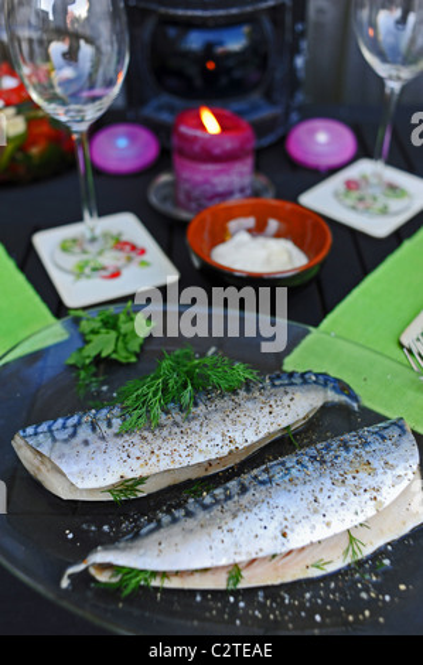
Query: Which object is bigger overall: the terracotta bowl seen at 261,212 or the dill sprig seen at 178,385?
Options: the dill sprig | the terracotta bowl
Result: the terracotta bowl
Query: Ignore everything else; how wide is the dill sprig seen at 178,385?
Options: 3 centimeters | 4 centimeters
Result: 4 centimeters
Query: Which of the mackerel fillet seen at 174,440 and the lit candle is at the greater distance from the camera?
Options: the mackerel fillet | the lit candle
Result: the lit candle
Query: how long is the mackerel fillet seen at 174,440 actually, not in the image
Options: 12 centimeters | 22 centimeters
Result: 22 centimeters
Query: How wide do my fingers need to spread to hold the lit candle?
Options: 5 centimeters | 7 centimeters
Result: 7 centimeters
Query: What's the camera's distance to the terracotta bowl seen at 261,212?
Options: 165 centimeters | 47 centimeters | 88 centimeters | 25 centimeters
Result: 88 centimeters
